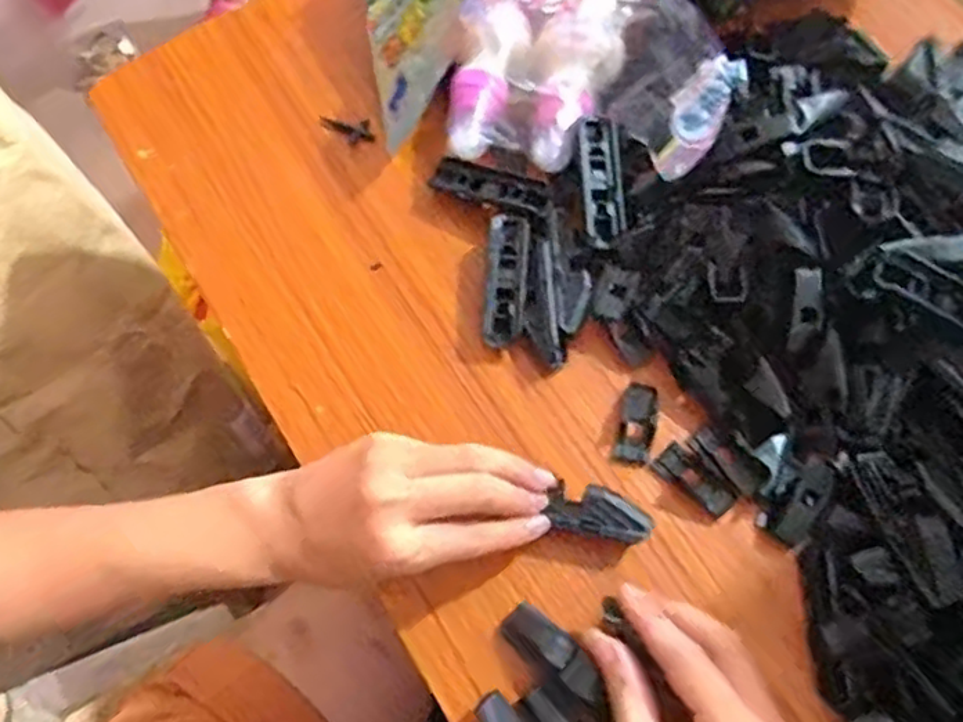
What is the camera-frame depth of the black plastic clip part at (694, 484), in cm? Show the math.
Edges: (662, 451), (732, 507)
Physical span parallel to the image plane ≈ 4.4 cm
Apparent span = √((732 - 662)² + (507 - 451)²) = 90 px
Focal length ≈ 800 px
Distance from the camera = focal length · physical span / apparent span = 800 · 4.4 / 90 = 39.1 cm
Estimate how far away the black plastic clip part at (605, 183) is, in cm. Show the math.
Edges: (595, 117), (607, 248)
Physical span parallel to the image plane ≈ 7.1 cm
Apparent span = √((607 - 595)² + (248 - 117)²) = 132 px
Distance from the camera = focal length · physical span / apparent span = 800 · 7.1 / 132 = 43.0 cm
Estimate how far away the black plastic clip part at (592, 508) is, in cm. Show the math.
Edges: (548, 502), (653, 522)
Physical span parallel to the image plane ≈ 5.0 cm
Apparent span = √((653 - 548)² + (522 - 502)²) = 107 px
Distance from the camera = focal length · physical span / apparent span = 800 · 5.0 / 107 = 37.4 cm
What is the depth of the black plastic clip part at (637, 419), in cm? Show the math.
Edges: (642, 383), (630, 465)
Physical span parallel to the image plane ≈ 4.2 cm
Apparent span = √((642 - 630)² + (465 - 383)²) = 83 px
Distance from the camera = focal length · physical span / apparent span = 800 · 4.2 / 83 = 40.5 cm
